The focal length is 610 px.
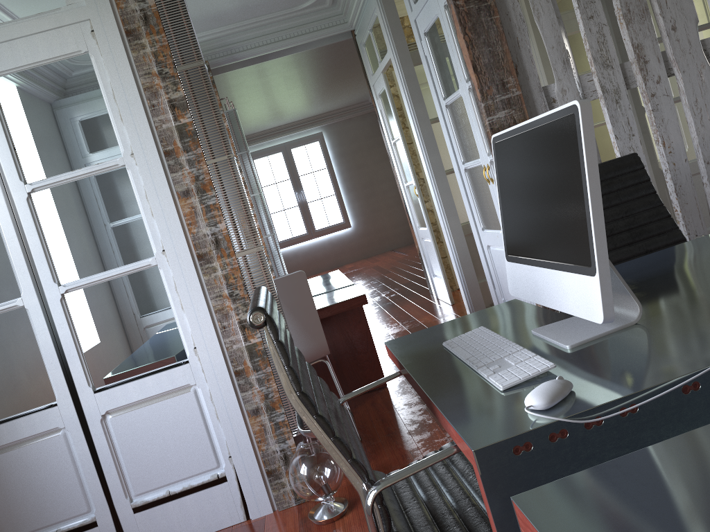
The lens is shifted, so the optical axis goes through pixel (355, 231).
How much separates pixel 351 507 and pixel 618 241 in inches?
57.5

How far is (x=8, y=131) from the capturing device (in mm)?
2483

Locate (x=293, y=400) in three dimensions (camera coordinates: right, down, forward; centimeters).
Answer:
(-11, 32, 115)

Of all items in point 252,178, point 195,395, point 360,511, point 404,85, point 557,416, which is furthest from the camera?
point 252,178

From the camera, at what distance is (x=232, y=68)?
6193 millimetres

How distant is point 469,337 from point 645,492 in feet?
2.76

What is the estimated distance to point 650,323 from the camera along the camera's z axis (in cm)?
128

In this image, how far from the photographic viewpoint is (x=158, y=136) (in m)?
2.54

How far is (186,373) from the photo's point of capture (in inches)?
101

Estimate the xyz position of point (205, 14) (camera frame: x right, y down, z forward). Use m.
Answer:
(-1.24, -1.80, 5.08)

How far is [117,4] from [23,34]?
391 millimetres

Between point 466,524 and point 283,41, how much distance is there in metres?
5.30

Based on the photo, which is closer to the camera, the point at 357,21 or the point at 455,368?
the point at 455,368

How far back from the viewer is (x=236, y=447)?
2577 mm

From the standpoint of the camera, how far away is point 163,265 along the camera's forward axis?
2544 millimetres

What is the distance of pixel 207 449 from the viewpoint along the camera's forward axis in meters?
2.59

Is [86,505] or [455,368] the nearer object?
[455,368]

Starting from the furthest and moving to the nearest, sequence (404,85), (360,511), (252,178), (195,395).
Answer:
1. (252,178)
2. (404,85)
3. (195,395)
4. (360,511)

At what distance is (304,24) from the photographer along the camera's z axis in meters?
5.91

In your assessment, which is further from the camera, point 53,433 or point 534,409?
point 53,433

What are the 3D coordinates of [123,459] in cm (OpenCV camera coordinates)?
(-96, 95, 255)

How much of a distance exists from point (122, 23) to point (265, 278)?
120 cm

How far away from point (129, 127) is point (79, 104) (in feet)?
0.74
